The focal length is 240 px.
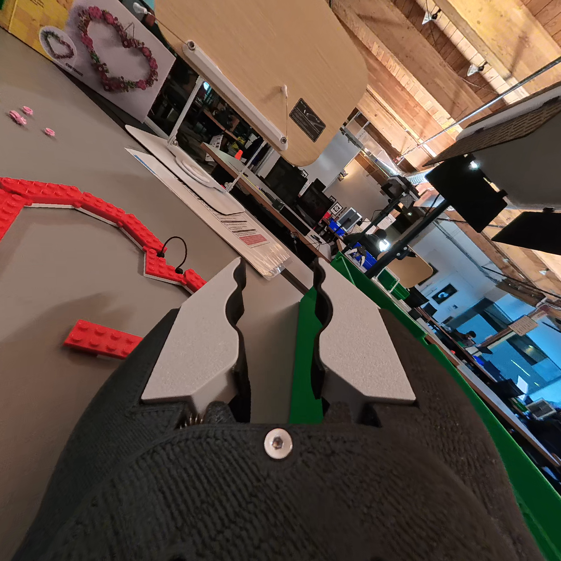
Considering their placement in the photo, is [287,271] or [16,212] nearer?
[16,212]

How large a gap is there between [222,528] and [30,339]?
135 millimetres

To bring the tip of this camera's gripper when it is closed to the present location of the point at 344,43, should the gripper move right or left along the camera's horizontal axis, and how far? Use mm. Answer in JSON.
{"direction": "right", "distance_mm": 118}

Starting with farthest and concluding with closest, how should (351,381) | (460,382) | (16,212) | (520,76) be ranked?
(520,76) > (460,382) > (16,212) > (351,381)

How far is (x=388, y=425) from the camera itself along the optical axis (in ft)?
0.186

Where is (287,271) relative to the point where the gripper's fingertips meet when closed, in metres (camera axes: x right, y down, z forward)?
(0.015, -0.005, 0.317)

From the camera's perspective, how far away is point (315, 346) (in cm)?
7.9

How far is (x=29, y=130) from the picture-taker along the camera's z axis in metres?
0.225

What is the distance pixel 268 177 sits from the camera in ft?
8.649

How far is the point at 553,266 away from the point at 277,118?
6.929 m

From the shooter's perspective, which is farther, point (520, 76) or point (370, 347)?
point (520, 76)

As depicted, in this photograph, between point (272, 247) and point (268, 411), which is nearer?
point (268, 411)

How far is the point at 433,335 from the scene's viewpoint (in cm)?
211.8

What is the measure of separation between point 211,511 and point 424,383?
0.194 feet

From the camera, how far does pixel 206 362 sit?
7.2 centimetres

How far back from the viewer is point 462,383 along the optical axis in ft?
0.961

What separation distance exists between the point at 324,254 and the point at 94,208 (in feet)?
5.096

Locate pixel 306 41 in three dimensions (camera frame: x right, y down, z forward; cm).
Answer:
(4.6, -42.2, 41.7)

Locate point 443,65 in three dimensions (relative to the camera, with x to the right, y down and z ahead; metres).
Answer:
(2.337, -3.068, 3.364)

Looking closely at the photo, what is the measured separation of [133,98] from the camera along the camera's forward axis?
18.20 inches

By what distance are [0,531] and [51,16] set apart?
2.017ft

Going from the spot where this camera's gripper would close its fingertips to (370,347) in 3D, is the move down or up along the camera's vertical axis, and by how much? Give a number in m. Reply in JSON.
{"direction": "down", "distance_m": 0.035}

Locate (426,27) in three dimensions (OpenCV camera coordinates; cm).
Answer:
(196.8, -341.5, 317.4)

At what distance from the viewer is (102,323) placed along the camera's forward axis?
144mm

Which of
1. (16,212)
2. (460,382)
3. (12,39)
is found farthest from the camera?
(12,39)

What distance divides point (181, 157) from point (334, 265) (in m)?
0.391

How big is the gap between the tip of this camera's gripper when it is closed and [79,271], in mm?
134
